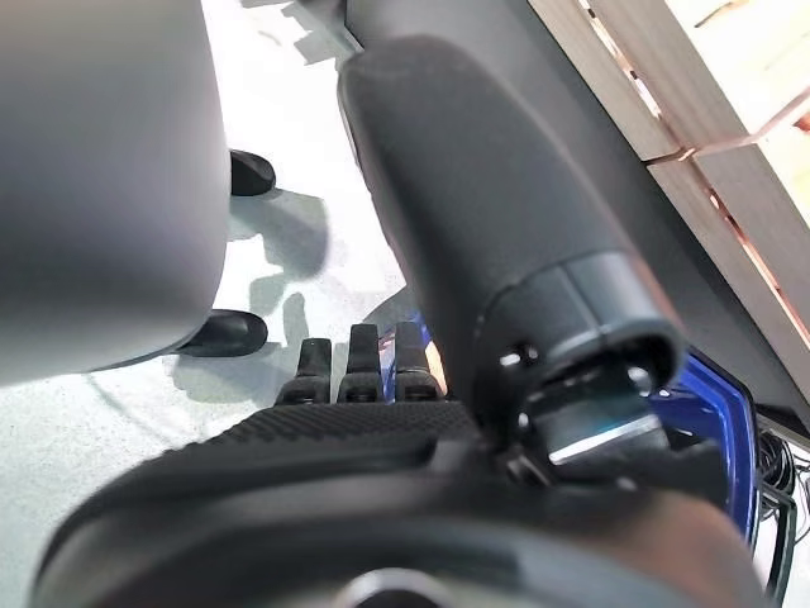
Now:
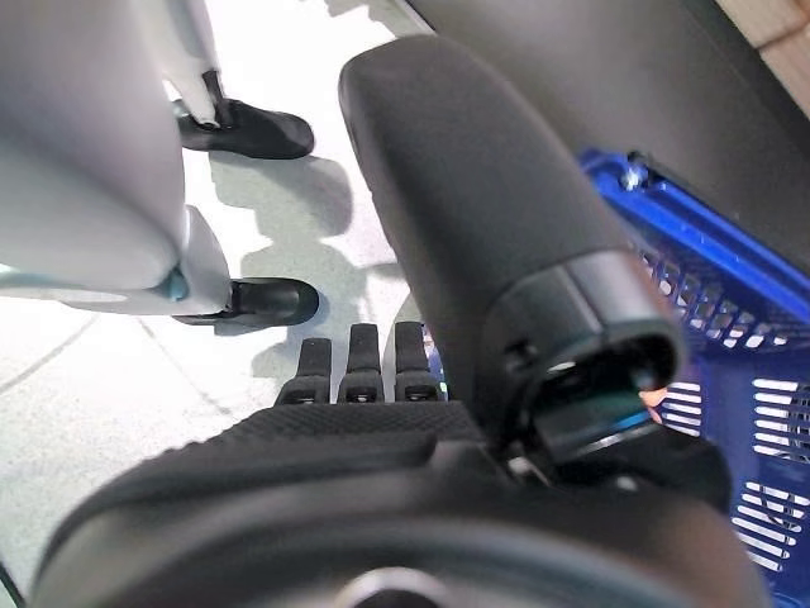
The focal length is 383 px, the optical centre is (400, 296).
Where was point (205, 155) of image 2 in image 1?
hidden
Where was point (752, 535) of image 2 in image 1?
hidden
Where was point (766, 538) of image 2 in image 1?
hidden
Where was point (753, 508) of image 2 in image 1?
hidden
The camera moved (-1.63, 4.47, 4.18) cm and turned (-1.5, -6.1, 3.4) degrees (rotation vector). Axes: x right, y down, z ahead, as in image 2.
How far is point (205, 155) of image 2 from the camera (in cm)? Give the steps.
Same point in image 1: hidden, so can't triangulate
Estimated depth ~ 54.0 cm
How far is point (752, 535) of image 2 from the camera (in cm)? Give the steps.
Same point in image 1: hidden, so can't triangulate
Estimated depth ~ 39.8 cm
